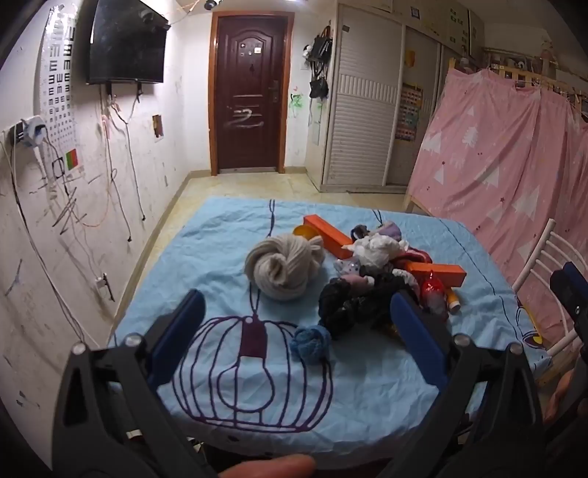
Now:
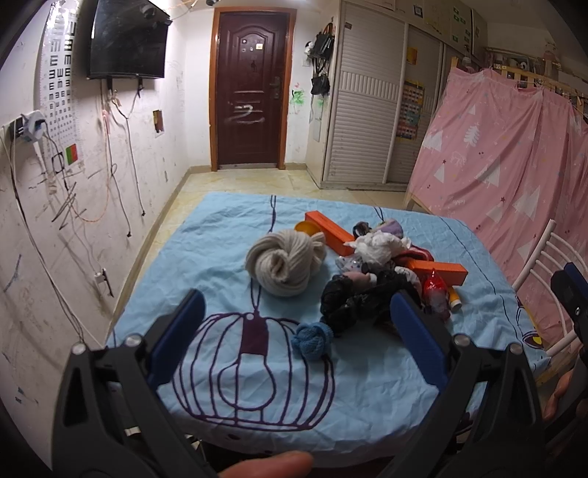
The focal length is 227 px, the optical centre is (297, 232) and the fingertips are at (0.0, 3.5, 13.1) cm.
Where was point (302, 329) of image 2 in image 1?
[301, 332]
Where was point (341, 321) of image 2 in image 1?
[338, 324]
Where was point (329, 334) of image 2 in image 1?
[327, 337]
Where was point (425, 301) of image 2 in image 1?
[423, 303]
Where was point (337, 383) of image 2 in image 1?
[335, 385]
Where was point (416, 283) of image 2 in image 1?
[414, 285]
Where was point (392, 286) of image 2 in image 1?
[390, 289]
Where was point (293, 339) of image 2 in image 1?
[291, 342]
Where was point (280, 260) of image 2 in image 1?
[278, 264]
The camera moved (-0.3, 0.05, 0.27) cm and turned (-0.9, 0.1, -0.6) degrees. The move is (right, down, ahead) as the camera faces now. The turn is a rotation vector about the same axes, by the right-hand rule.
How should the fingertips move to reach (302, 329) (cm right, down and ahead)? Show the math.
Match in image 1: (301, 332)
Lens distortion: small
Corrected for the turn = (301, 332) rotated by (0.9, -0.1, 0.6) degrees = (300, 328)
Parallax in x = 300 − 302 = -2 px, too small to triangulate
Depth ≈ 18.0 cm
Right of the camera ≈ 0.5 cm
Down from the camera ≈ 8.2 cm
From the fingertips = (right, down, depth) − fingertips = (0.5, 8.2, 18.0) − (0.0, 3.5, 13.1) = (0.5, 4.7, 4.9) cm
Between the fingers? no
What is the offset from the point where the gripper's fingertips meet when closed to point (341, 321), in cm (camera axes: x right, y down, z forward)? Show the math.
Match in image 1: (338, 324)
Lens distortion: small
Corrected for the turn = (338, 324) rotated by (0.9, -0.1, 0.6) degrees = (336, 320)
Parallax in x = 336 − 341 = -5 px, too small to triangulate
Depth ≈ 18.6 cm
Right of the camera ≈ 3.8 cm
Down from the camera ≈ 7.8 cm
From the fingertips = (right, down, depth) − fingertips = (3.8, 7.8, 18.6) − (0.0, 3.5, 13.1) = (3.8, 4.3, 5.5) cm
Between the fingers? no
